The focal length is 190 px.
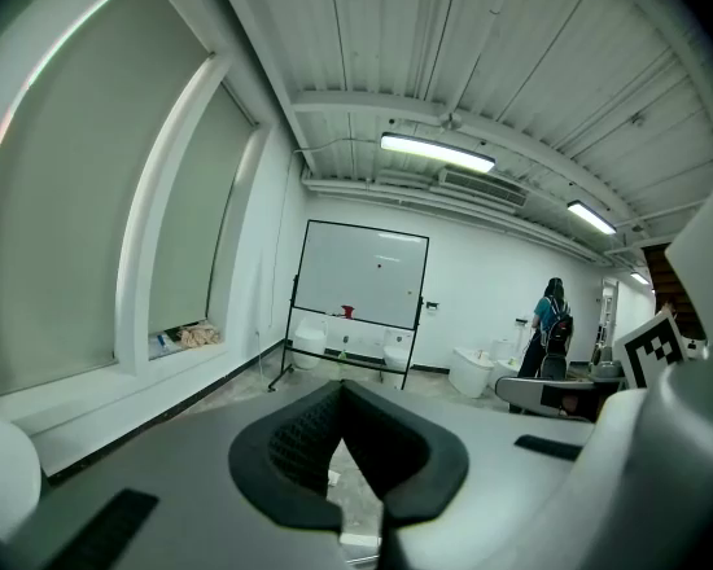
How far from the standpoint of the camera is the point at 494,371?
256.1 cm

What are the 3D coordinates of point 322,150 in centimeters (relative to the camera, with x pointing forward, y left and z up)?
(244.4, 46.3, 191.6)

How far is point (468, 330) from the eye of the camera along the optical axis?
3.067 metres

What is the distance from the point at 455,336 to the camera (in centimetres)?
306.4

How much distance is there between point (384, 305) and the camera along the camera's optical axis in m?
1.908

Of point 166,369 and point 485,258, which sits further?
point 485,258

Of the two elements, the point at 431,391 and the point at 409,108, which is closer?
the point at 409,108

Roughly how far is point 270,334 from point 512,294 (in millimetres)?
4121

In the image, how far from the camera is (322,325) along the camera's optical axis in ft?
9.167

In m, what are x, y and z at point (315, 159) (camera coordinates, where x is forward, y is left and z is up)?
(2.553, 0.576, 1.845)

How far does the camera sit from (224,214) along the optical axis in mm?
1547

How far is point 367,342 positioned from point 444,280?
1.604m

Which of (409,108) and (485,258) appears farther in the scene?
(485,258)

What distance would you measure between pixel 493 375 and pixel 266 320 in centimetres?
342.1

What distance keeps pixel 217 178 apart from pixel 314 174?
1762 mm

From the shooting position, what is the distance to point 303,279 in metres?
1.936

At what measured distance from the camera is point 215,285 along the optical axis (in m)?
1.542
